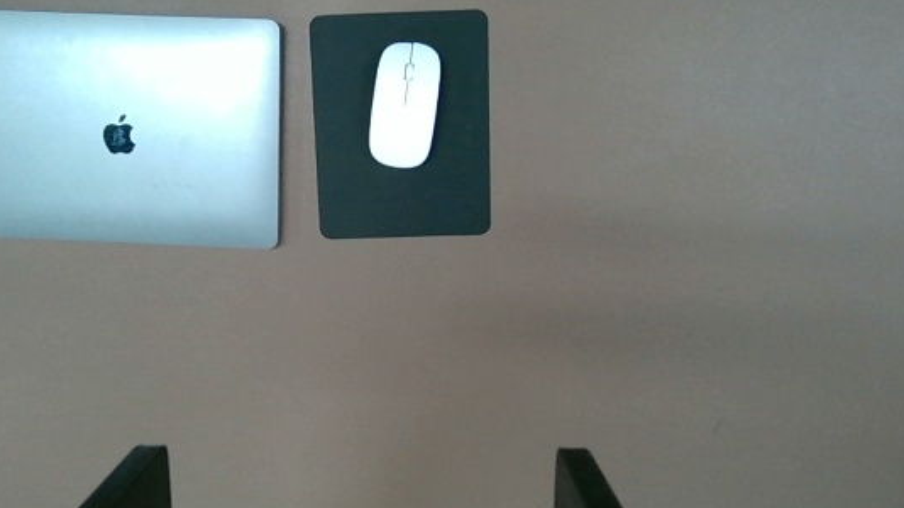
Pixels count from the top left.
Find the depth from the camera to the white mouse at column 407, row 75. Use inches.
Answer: 23.2 inches
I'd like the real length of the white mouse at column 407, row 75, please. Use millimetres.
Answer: 111 millimetres
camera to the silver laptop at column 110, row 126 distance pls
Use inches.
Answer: 24.1 inches
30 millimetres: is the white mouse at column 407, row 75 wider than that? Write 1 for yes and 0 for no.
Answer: 1
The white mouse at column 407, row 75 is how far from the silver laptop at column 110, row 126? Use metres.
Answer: 0.281 metres
